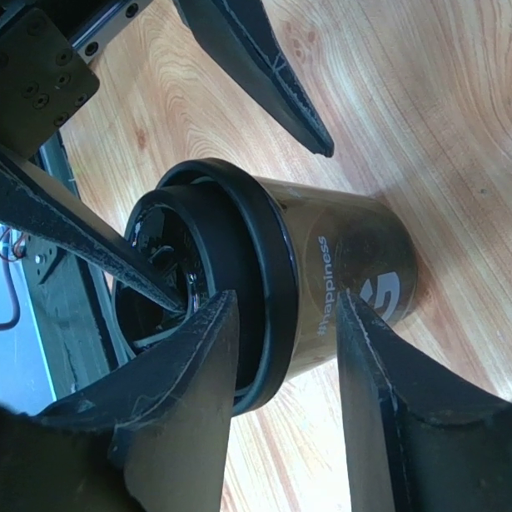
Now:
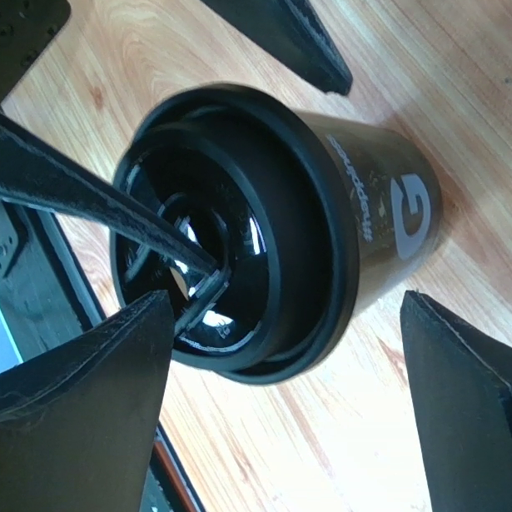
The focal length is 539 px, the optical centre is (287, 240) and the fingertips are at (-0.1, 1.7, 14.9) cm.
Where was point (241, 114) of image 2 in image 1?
[220, 188]
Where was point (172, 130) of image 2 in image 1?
[167, 193]
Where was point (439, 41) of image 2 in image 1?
[430, 146]
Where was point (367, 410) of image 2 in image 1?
[336, 464]
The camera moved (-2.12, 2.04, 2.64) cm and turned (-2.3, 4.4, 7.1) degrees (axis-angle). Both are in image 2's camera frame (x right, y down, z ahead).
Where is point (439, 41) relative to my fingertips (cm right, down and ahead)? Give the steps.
Match in image 1: (430, 146)
Lens distortion: small
Without the rotation = (430, 146) rotated by (2.3, -4.4, -7.1) degrees = (374, 111)
Disparity in y = 111 - 41 = 70 px
Pixels from centre = 111 - 240 = -129 px
Depth = (focal length · move down - pixels from centre · move ahead) / disparity = (539 · 2.04 - (-129) · 2.64) / 70 = (1099.56 - (-340.56)) / 70 = 1440.12 / 70 = 20.6 cm
Right of the camera = (x - centre x) · depth / focal length = (439 - 287) · 20.6 / 539 = 5.8 cm
Down from the camera = (y - centre y) · depth / focal length = (41 - 240) · 20.6 / 539 = -7.6 cm
Offset = (right, down, depth) - fingertips = (5.8, -7.6, 20.6) - (-0.1, 1.7, 14.9) = (5.9, -9.3, 5.7) cm
Would the fingertips close on that exact spot? no
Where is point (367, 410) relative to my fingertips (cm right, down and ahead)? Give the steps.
Match in image 1: (336, 464)
Lens distortion: small
Without the rotation = (336, 464) rotated by (2.3, -4.4, -7.1) degrees = (320, 433)
Disparity in x = 320 - 367 = -47 px
Pixels from centre = 320 - 287 = 33 px
Depth = (focal length · move right - pixels from centre · move ahead) / disparity = (539 · (-2.12) - 33 · 2.64) / (-47) = (-1142.68 - 87.12) / (-47) = -1229.8 / (-47) = 26.2 cm
Right of the camera = (x - centre x) · depth / focal length = (367 - 287) · 26.2 / 539 = 3.9 cm
Down from the camera = (y - centre y) · depth / focal length = (410 - 240) · 26.2 / 539 = 8.3 cm
Offset = (right, down, depth) - fingertips = (3.9, 8.3, 26.2) - (-0.1, 1.7, 14.9) = (4.0, 6.6, 11.3) cm
Would the fingertips close on that exact spot? no
